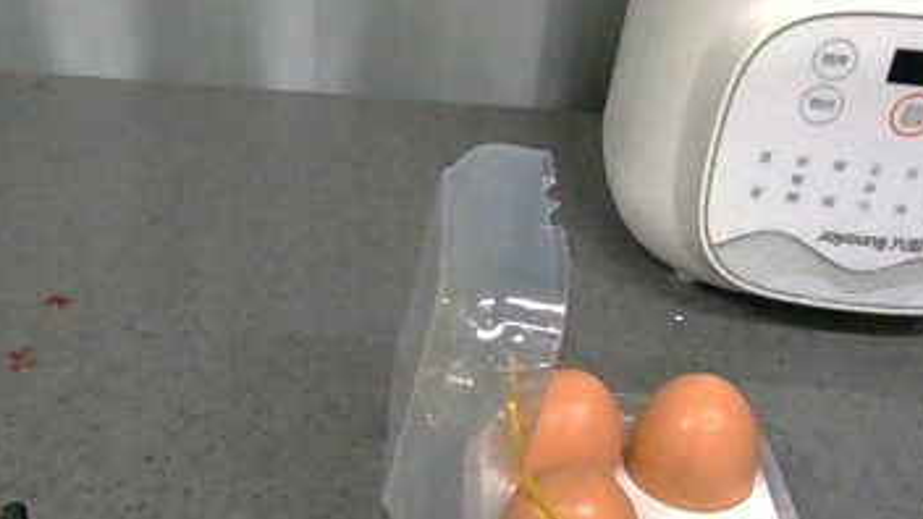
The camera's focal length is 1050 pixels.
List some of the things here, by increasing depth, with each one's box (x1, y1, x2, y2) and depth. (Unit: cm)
brown egg: [627, 372, 760, 514], 32.5 cm
brown egg: [524, 370, 624, 474], 33.1 cm

